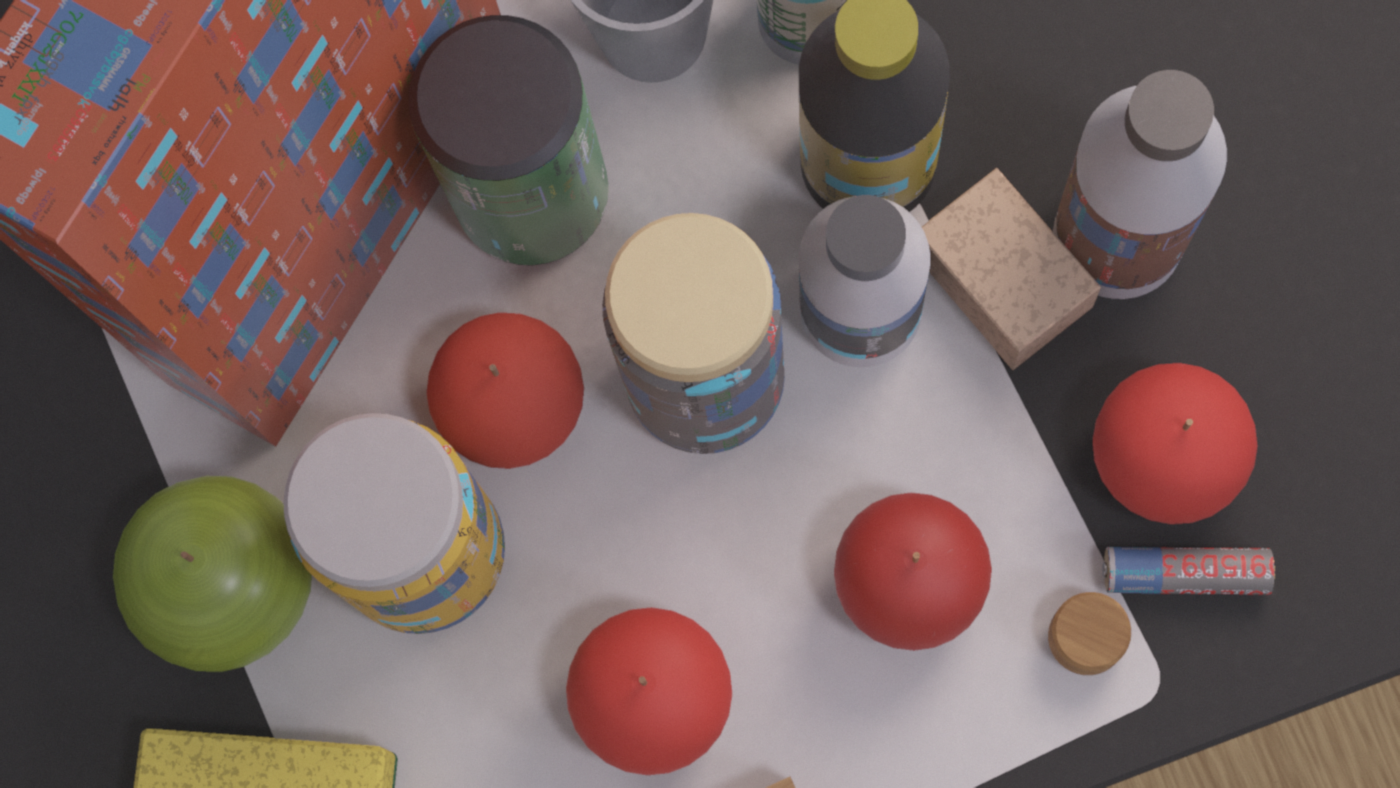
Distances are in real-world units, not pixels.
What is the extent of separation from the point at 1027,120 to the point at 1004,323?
0.104 metres

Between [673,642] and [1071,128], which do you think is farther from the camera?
[1071,128]

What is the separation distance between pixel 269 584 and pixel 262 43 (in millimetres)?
240

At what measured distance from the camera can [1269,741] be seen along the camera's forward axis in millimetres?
1780

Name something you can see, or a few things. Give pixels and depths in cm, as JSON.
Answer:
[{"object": "bottle", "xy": [862, 280], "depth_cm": 89.8}, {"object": "battery", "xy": [1188, 570], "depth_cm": 94.4}]

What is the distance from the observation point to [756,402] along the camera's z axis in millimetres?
925

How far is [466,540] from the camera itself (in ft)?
2.886

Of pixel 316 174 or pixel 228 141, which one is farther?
pixel 316 174

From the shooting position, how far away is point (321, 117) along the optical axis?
0.850m

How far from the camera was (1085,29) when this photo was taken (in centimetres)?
101.7

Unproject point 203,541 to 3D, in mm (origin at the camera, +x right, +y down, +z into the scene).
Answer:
(-190, 56, 912)

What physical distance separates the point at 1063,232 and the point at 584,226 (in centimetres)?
19.6

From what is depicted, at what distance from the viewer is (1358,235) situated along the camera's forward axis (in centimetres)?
99.1

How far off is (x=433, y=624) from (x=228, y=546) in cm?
8.9

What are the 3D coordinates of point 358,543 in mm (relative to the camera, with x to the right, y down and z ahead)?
(-123, 54, 861)

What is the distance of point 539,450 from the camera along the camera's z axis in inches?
37.35

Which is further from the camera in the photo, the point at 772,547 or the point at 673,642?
the point at 772,547

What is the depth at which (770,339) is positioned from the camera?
0.873 m
